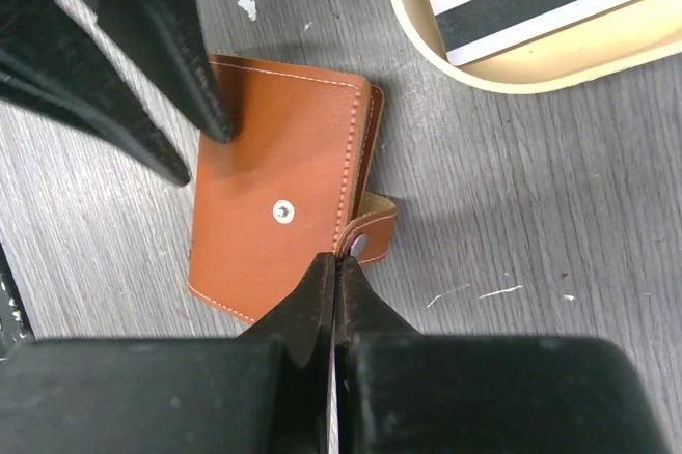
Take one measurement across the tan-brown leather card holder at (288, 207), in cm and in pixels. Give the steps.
Physical size ≈ 8.0 cm
Edges: (198, 185), (393, 203)
Size in pixels = √((393 − 198)² + (203 − 185)²) = 196 px
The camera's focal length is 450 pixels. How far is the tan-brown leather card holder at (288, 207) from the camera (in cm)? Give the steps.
Depth = focal length × physical size / size in pixels = 450 × 8.0 / 196 = 18.4 cm
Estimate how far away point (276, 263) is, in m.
0.17
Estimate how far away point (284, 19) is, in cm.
17.9
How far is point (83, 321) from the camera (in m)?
0.25
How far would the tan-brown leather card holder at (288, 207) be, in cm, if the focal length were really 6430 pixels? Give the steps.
Depth = focal length × physical size / size in pixels = 6430 × 8.0 / 196 = 262.4 cm
